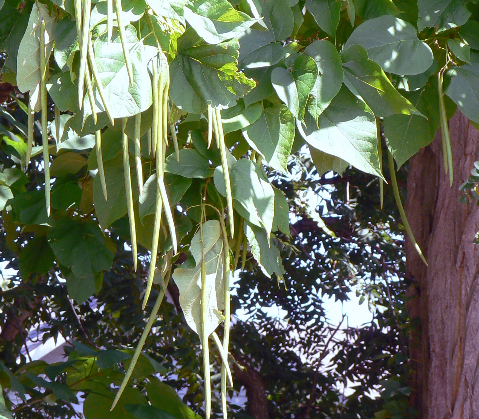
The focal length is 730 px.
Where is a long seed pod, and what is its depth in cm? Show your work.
Position in the image: (44, 109)
Edges: (42, 20), (48, 215)
Span in pixels = sqrt((48 - 42)^2 + (215 - 20)^2) = 195 px
True span: about 31.6 cm
Depth = focal length * true span / span in pixels = 730 * 31.6 / 195 = 118.3 cm
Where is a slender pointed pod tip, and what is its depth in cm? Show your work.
Position in the image: (129, 191)
Edges: (123, 119), (136, 268)
Span in pixels = sqrt((136 - 123)^2 + (268 - 119)^2) = 150 px
True span: about 23.5 cm
Depth = focal length * true span / span in pixels = 730 * 23.5 / 150 = 114.4 cm
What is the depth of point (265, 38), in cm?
140.3
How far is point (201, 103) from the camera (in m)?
1.25
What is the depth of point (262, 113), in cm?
139.0
